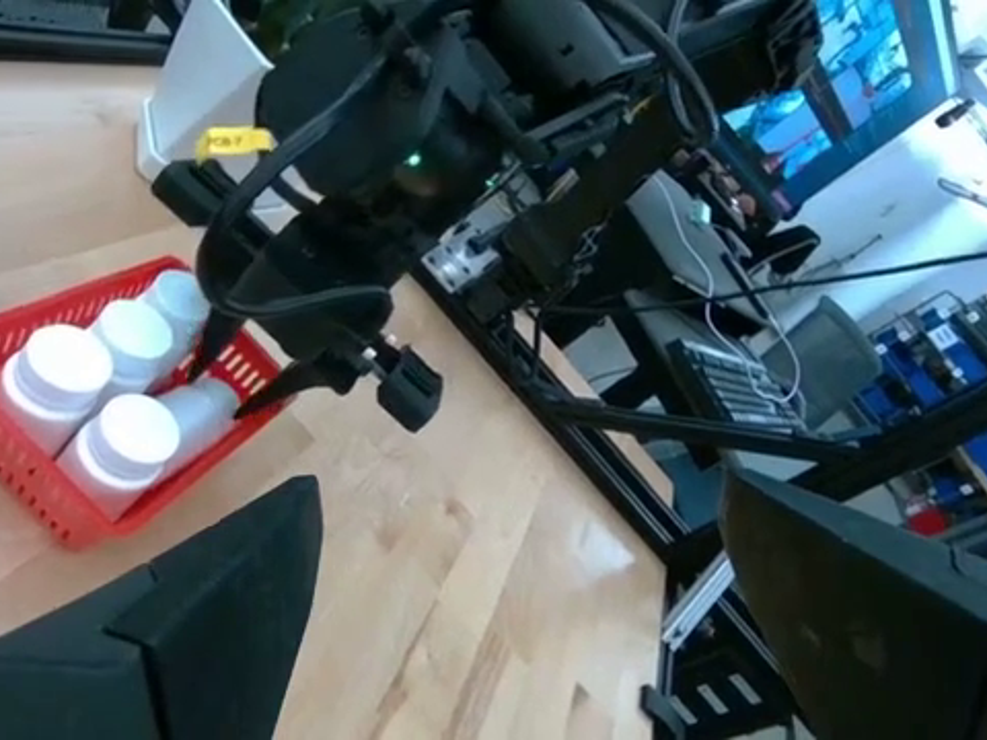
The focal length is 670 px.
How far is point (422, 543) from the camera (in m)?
0.50
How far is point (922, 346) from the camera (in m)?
4.66
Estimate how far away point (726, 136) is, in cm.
130.8
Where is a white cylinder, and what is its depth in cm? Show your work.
Location: (54, 377)
Edges: (17, 424), (94, 336)
Size in the image = √((94 − 17)² + (424 − 336)²) = 117 px
Actual size ≈ 4.9 cm
Depth = focal length × actual size ÷ size in the image = 670 × 4.9 ÷ 117 = 28.1 cm
